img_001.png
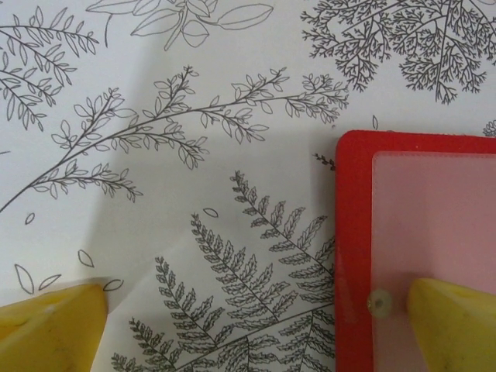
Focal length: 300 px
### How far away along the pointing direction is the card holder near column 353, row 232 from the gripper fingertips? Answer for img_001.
1.3 centimetres

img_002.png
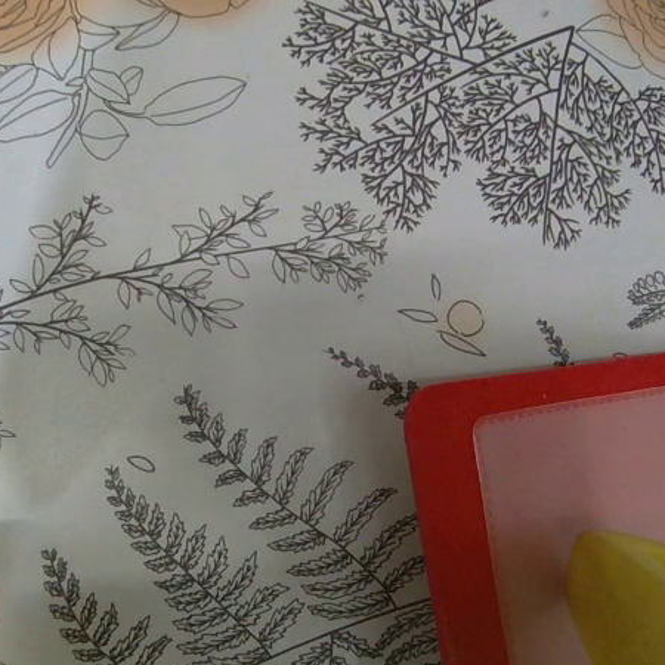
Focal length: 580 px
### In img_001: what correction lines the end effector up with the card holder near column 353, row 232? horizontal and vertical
right by 3.2 centimetres, then up by 1.5 centimetres

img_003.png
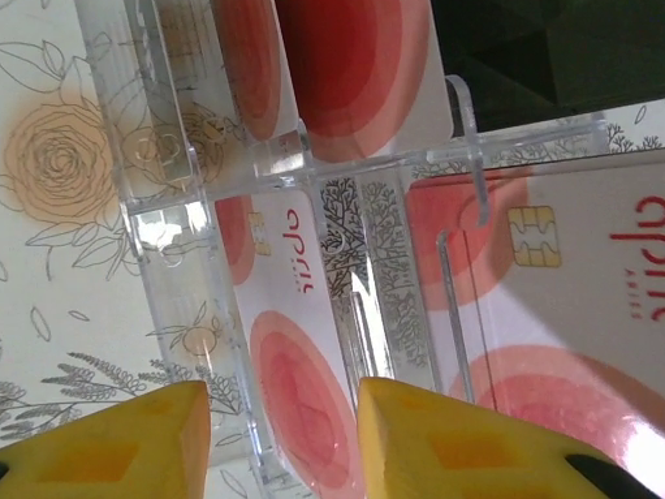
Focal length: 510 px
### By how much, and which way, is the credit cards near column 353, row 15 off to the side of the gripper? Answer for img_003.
right by 1.4 centimetres

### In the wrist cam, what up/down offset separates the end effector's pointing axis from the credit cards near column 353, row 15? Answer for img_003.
up by 6.4 centimetres

